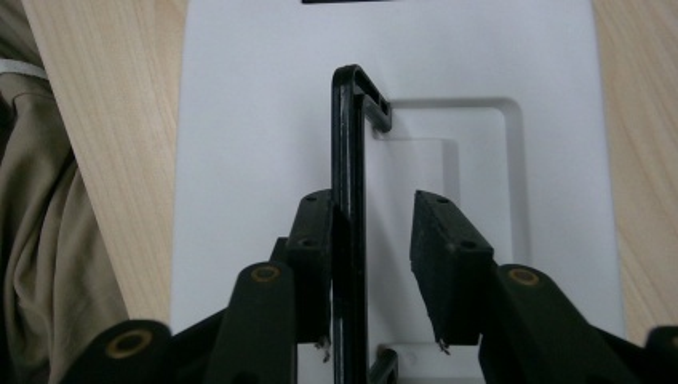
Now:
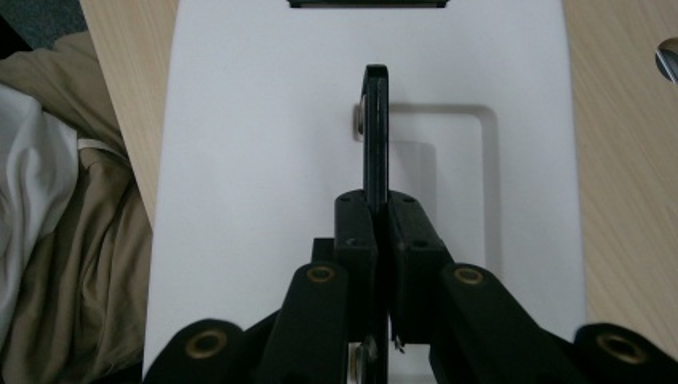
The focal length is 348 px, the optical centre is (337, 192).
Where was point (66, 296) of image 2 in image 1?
out of view
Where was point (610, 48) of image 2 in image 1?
out of view
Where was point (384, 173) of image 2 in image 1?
moved
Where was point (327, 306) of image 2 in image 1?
on the gripper
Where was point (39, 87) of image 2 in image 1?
out of view
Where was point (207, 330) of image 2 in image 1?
on the gripper
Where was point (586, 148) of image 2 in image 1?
out of view
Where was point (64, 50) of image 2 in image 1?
out of view
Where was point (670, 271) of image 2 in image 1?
out of view
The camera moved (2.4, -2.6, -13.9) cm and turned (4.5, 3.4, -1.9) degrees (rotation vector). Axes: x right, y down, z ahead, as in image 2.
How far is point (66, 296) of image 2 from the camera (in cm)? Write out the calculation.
Match in image 1: out of view, so can't triangulate
Estimated depth ≈ 35.3 cm
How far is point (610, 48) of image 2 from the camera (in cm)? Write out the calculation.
Match in image 1: out of view, so can't triangulate
Estimated depth ≈ 34.1 cm
